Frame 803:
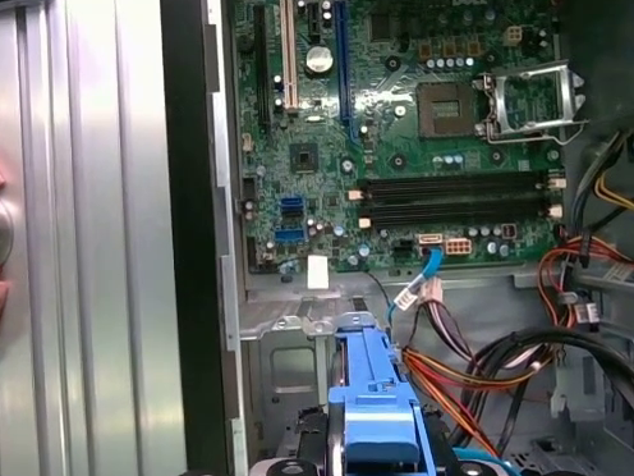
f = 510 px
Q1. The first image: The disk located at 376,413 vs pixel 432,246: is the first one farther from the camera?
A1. No.

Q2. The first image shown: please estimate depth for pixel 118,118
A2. 41.1 cm.

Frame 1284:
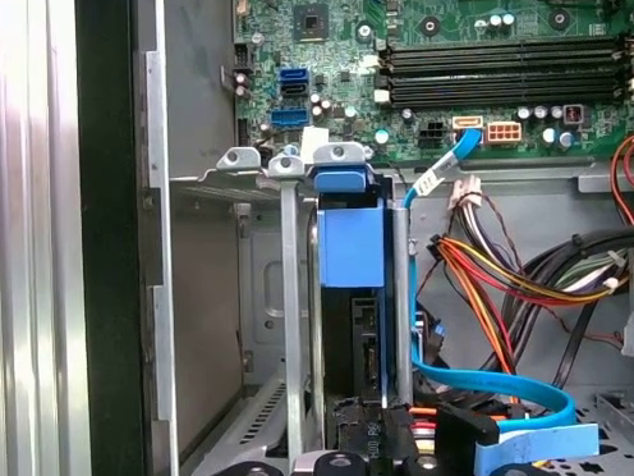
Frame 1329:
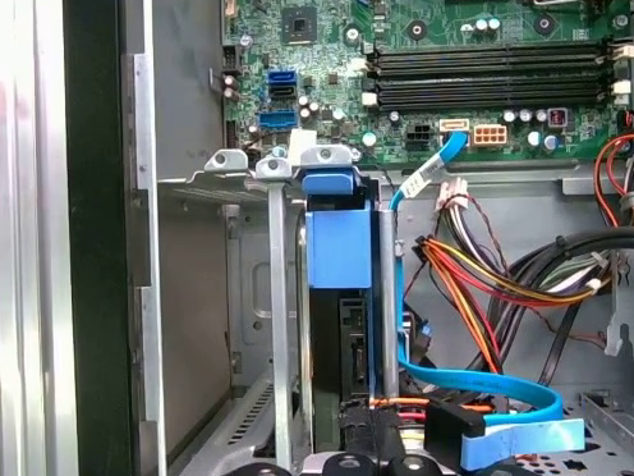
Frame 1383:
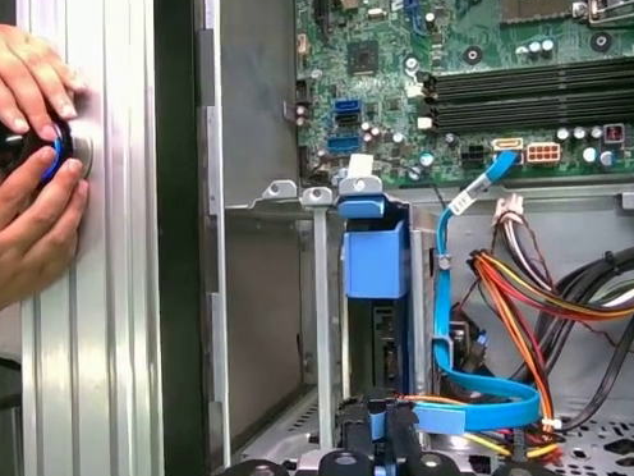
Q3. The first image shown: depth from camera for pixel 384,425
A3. 12.2 cm.

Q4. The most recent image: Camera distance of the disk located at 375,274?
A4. 19.8 cm.

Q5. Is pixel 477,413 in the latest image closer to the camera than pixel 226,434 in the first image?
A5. Yes.

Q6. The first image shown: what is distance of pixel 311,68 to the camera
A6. 38.1 cm.

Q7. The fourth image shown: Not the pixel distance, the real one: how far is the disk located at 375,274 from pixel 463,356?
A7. 14.1 cm.

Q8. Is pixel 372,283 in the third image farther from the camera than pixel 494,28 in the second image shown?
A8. No.

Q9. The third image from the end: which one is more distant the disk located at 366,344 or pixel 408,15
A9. Pixel 408,15.

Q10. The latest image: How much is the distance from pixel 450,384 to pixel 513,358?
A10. 9.6 cm.

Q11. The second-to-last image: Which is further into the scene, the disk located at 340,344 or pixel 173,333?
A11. Pixel 173,333.

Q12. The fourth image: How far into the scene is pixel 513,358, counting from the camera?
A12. 32.8 cm.

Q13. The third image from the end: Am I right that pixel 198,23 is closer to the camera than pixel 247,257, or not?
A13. Yes.

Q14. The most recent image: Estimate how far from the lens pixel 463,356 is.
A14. 30.7 cm.

